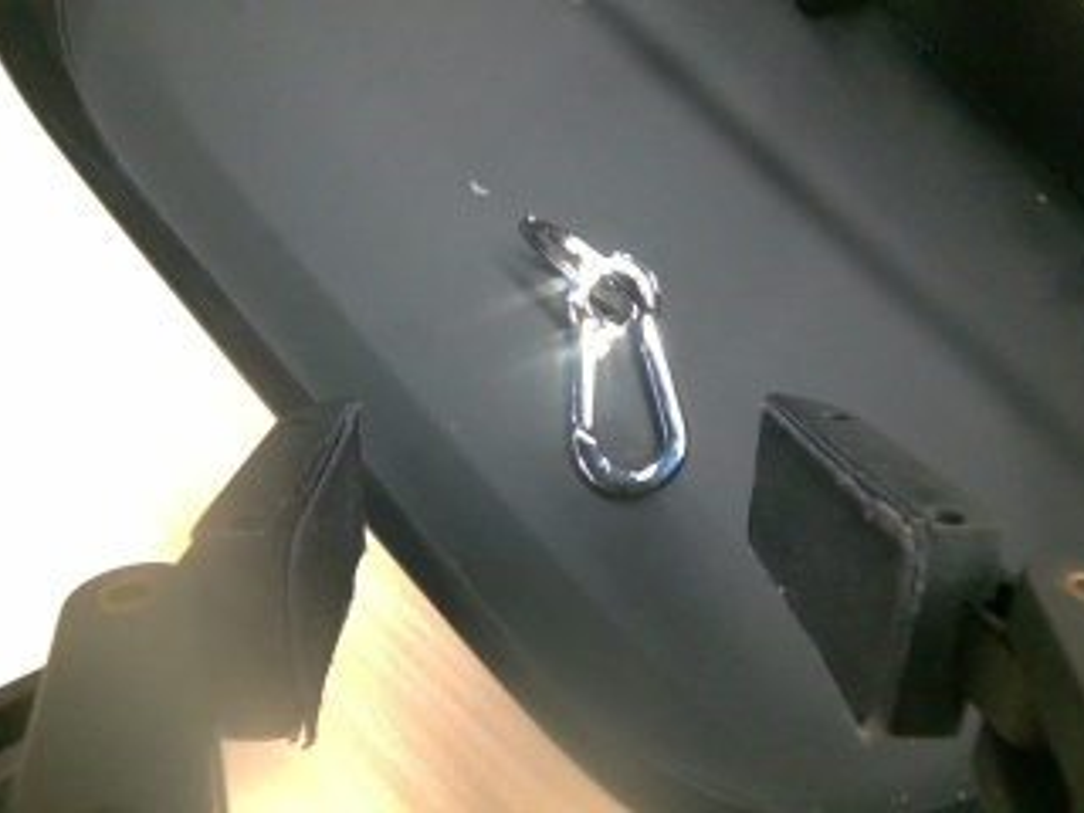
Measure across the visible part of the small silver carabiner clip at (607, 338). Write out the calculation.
Real size ≈ 5.4 cm
Edge pixels: (584, 242), (646, 492)
Size in pixels = √((646 − 584)² + (492 − 242)²) = 258 px
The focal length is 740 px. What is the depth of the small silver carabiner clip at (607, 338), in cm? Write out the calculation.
Distance = focal length × real size ÷ size in pixels = 740 × 5.4 ÷ 258 = 15.5 cm
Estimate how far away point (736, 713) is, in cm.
14.9
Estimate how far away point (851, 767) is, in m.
0.15
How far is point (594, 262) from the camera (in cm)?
15.7
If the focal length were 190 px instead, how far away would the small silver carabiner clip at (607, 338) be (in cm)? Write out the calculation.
Distance = focal length × real size ÷ size in pixels = 190 × 5.4 ÷ 258 = 4.0 cm
